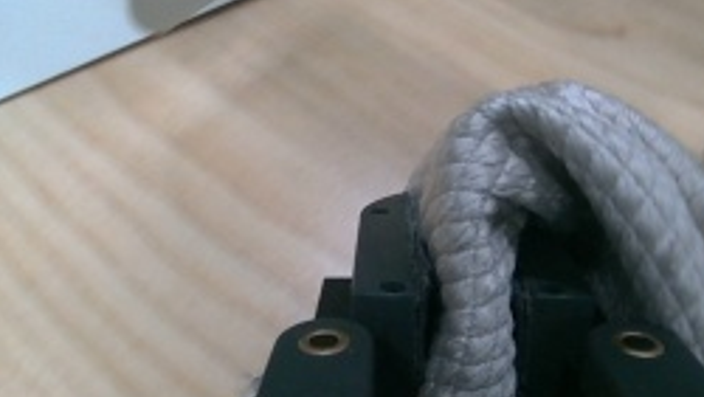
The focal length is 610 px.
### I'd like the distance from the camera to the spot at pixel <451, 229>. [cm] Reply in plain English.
The camera is separated from the spot at pixel <451, 229> by 8.5 centimetres.

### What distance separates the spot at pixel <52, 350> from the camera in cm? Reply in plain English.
Seen from the camera, the spot at pixel <52, 350> lies at a depth of 12.4 centimetres.

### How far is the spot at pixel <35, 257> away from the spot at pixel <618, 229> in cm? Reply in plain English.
The straight-line distance between the spot at pixel <35, 257> and the spot at pixel <618, 229> is 11.7 centimetres.

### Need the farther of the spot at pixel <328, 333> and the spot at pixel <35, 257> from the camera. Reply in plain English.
Comparing the spot at pixel <35, 257> and the spot at pixel <328, 333>, the more distant object is the spot at pixel <35, 257>.

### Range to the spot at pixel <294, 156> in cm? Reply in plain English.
Measured from the camera, the spot at pixel <294, 156> is 15.0 centimetres away.

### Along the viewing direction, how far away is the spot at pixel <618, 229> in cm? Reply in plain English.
The spot at pixel <618, 229> appears at a camera distance of 8.3 centimetres.

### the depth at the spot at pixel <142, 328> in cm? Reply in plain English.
The depth of the spot at pixel <142, 328> is 12.7 centimetres.

